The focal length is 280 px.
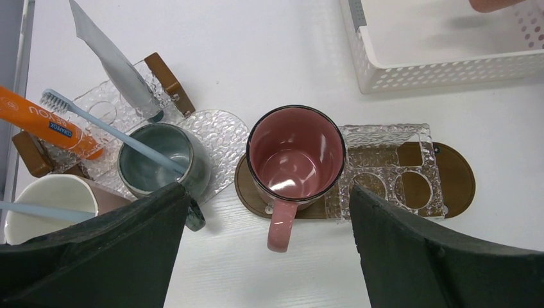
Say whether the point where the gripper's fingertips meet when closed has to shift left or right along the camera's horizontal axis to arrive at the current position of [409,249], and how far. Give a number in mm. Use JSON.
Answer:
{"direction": "right", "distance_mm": 43}

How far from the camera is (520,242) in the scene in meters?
0.360

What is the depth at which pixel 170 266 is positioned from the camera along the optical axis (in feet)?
0.416

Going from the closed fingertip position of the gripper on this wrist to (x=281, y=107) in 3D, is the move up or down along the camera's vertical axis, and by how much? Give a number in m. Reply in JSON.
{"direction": "up", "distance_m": 0.061}

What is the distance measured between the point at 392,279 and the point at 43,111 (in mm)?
347

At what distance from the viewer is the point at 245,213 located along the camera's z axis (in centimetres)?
36.7

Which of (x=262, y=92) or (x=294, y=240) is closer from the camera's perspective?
(x=294, y=240)

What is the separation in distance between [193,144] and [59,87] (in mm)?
276

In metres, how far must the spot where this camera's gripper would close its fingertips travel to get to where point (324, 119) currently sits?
0.122

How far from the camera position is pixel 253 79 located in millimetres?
422

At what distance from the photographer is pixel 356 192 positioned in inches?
5.37

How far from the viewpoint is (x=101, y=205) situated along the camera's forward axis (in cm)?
25.9

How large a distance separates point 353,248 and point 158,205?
0.300m

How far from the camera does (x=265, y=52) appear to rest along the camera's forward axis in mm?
435

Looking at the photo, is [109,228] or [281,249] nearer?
[109,228]

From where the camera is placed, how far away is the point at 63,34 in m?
0.442

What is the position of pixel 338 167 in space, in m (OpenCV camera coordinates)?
(0.054, 0.009, 0.241)

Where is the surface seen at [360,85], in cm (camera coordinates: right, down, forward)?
(12.5, -10.5, 40.8)

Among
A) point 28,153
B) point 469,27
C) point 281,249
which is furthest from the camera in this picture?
point 469,27

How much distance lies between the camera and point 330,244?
0.357 meters

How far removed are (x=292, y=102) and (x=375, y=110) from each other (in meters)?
0.122

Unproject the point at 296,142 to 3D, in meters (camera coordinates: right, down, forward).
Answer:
(0.024, -0.017, 0.321)

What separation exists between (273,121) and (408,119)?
244mm

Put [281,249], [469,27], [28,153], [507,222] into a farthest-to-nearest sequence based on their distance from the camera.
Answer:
[469,27] → [507,222] → [28,153] → [281,249]

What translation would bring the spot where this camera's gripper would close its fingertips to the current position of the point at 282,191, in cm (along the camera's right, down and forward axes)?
(1.3, 2.6, 19.6)

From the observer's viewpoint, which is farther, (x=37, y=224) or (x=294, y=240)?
(x=294, y=240)

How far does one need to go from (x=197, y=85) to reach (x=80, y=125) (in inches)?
6.38
